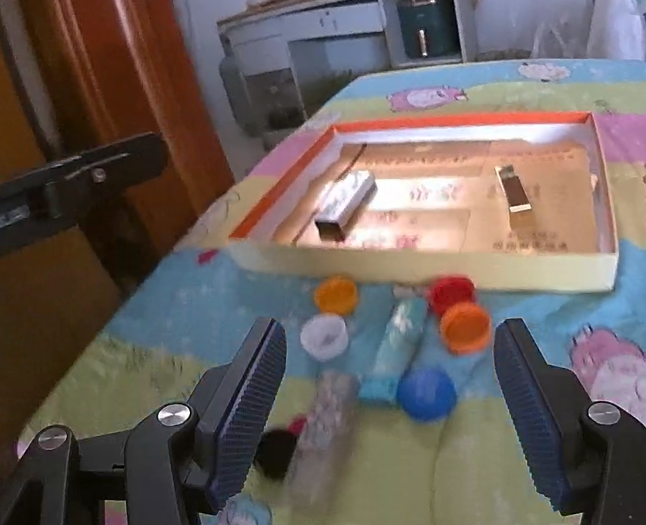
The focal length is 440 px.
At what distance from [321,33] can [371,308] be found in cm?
181.9

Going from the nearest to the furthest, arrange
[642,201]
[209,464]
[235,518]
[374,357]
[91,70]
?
[209,464], [235,518], [374,357], [642,201], [91,70]

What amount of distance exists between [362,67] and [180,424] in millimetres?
2239

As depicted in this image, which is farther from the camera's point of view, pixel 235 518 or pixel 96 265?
pixel 96 265

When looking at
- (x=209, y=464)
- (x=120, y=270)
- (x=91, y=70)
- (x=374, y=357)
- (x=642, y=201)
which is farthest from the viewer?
(x=120, y=270)

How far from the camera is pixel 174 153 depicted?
44.9cm

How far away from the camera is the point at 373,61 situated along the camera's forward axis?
2011mm

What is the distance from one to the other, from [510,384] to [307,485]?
14.0 centimetres

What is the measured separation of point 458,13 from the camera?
1515 millimetres

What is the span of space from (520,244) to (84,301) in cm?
38.0

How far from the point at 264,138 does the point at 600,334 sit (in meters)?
2.34

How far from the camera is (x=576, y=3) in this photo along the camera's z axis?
1.58 metres

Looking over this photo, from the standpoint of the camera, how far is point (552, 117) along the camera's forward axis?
38.3cm

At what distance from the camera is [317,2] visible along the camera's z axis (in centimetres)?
166.7

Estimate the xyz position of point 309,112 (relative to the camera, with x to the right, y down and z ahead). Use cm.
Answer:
(-8.0, -73.8, 211.8)

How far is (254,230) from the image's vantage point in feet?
1.30

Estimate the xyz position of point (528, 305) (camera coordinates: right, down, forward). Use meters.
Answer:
(0.126, 0.029, 0.254)

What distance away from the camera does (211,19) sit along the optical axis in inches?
98.79

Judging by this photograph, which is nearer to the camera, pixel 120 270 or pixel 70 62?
pixel 70 62

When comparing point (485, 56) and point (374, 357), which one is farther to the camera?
point (485, 56)

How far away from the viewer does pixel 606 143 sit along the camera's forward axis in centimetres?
37.1

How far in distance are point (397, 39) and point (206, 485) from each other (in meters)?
1.98

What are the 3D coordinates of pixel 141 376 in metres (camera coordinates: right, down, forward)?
(-0.138, 0.087, 0.307)
